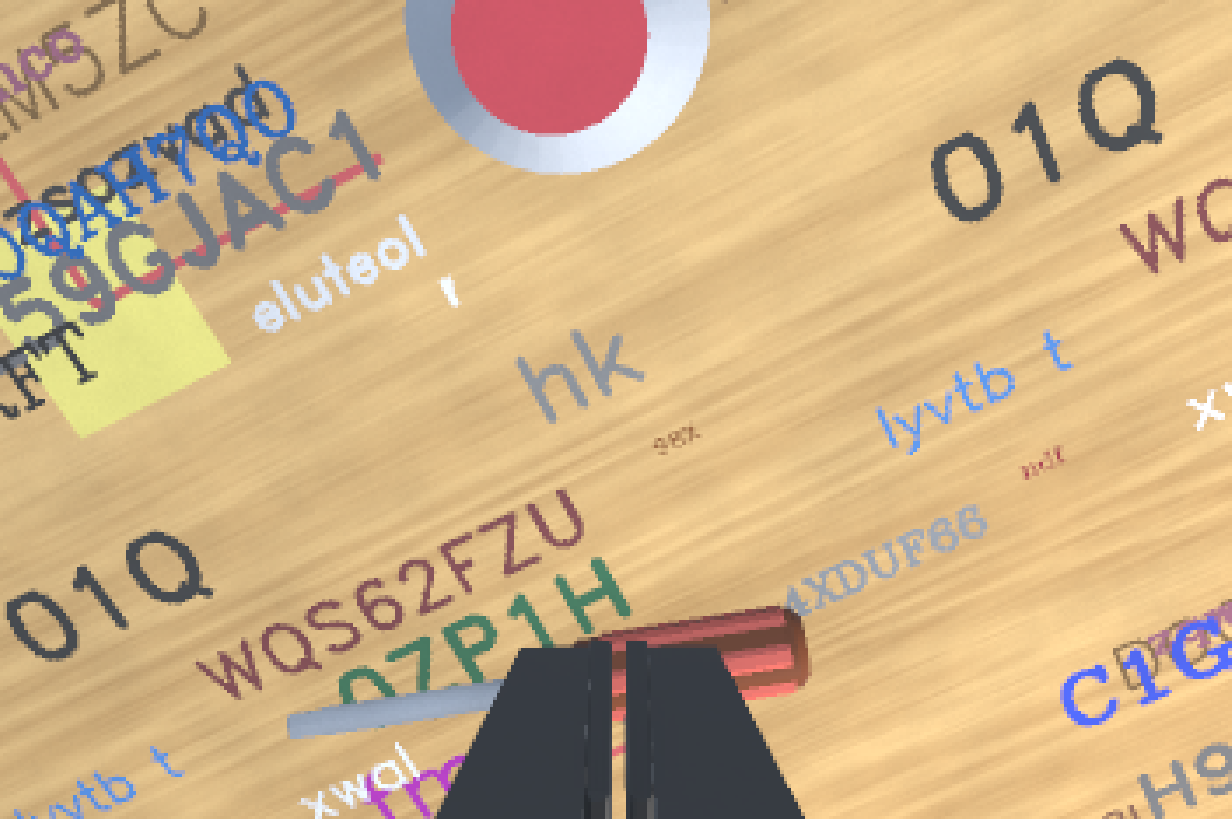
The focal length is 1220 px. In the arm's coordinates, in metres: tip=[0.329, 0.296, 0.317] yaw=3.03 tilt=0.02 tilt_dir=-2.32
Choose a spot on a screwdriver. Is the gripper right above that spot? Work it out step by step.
Screwdriver: pixel (743, 638)
Going straight down, the gripper lands at: (606, 171)
Error right in the picture ≈ 0.038 m
Error up in the picture ≈ -0.128 m
Picture right, in the arm's axes = (cos(yaw), sin(yaw)) = (cos(3.03), sin(3.03)) = (-0.994, 0.111)
Picture up, in the arm's axes = (-sin(yaw), cos(yaw)) = (-0.111, -0.994)
Move = error right · picture right + error up · picture up = 0.038 · (-0.994, 0.111) + (-0.128) · (-0.111, -0.994) = (-0.024, 0.131) m
Goal = tip + move = (0.329, 0.296) + (-0.024, 0.131) = (0.305, 0.427) m
Length of the move = √((-0.024)² + 0.131²) = 0.133 m
Lined up (within 0.02 m)? 0.133 ≥ 0.02, so no
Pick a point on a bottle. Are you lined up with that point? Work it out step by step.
Bottle: pixel (558, 15)
Going straight down, the gripper lands at: (606, 171)
Error right in the picture ≈ -0.008 m
Error up in the picture ≈ 0.044 m
Picture right, in the arm's axes = (cos(yaw), sin(yaw)) = (cos(3.03), sin(3.03)) = (-0.994, 0.111)
Picture up, in the arm's axes = (-sin(yaw), cos(yaw)) = (-0.111, -0.994)
Move = error right · picture right + error up · picture up = -0.008 · (-0.994, 0.111) + 0.044 · (-0.111, -0.994) = (0.003, -0.045) m
Goal = tip + move = (0.329, 0.296) + (0.003, -0.045) = (0.332, 0.251) m
Length of the move = √(0.003² + (-0.045)²) = 0.045 m
Lined up (within 0.02 m)? 0.045 ≥ 0.02, so no
